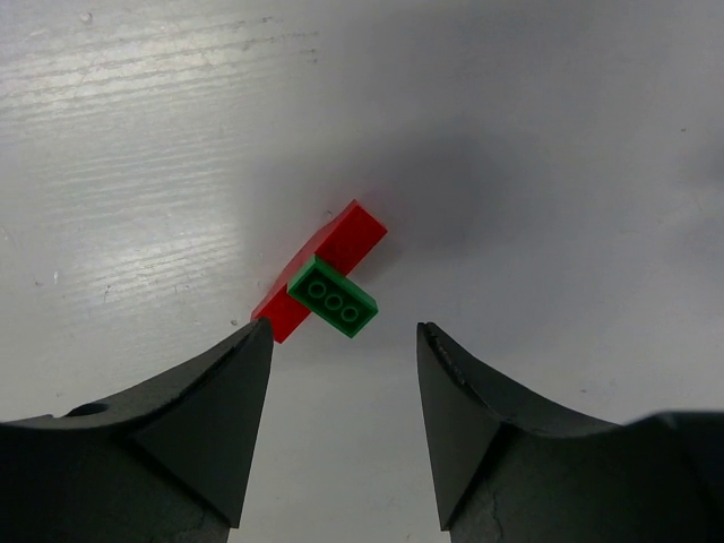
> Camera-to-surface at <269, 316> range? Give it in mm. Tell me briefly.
Close to 176 mm.
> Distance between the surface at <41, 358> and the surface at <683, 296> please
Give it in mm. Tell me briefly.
It's about 301 mm.
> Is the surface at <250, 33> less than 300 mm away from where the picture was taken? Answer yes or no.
yes
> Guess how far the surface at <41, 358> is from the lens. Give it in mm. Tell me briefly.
It's 191 mm away.
